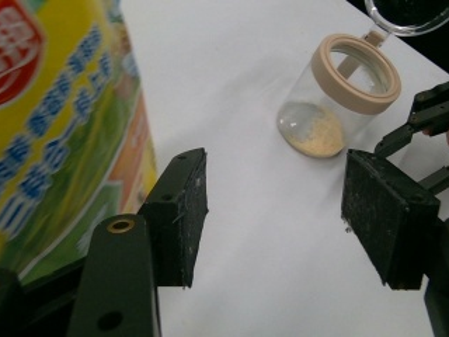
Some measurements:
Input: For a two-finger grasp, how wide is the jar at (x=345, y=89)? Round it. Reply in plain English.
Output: For the jar at (x=345, y=89), the width is 7 centimeters.
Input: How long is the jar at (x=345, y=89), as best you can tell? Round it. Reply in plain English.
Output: The span of the jar at (x=345, y=89) along its longest direction is 12 centimeters.
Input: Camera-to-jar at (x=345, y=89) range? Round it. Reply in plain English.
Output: The distance from the camera to the jar at (x=345, y=89) comes out to 24 centimeters.
